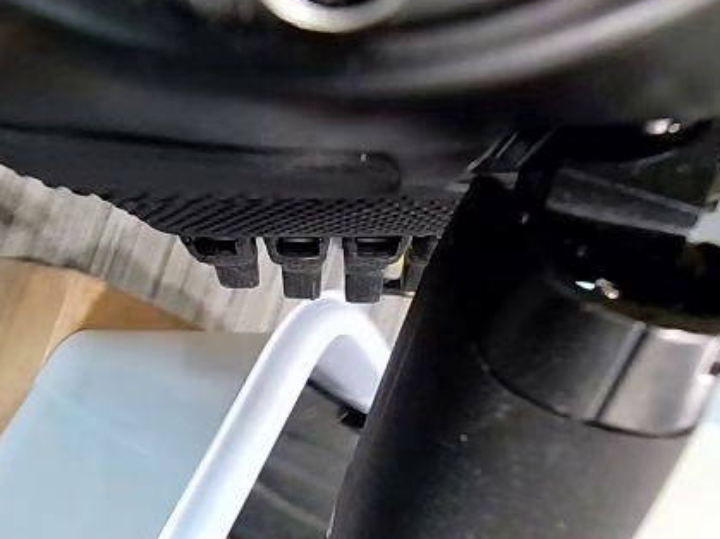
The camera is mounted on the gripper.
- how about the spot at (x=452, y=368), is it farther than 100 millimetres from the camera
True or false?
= false
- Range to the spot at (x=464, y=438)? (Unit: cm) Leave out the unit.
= 6.4
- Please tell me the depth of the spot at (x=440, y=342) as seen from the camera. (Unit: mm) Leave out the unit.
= 67
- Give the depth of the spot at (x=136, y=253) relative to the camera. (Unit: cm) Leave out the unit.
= 64.8
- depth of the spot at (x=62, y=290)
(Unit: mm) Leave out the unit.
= 469
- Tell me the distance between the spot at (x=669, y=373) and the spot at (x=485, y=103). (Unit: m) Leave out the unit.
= 0.035
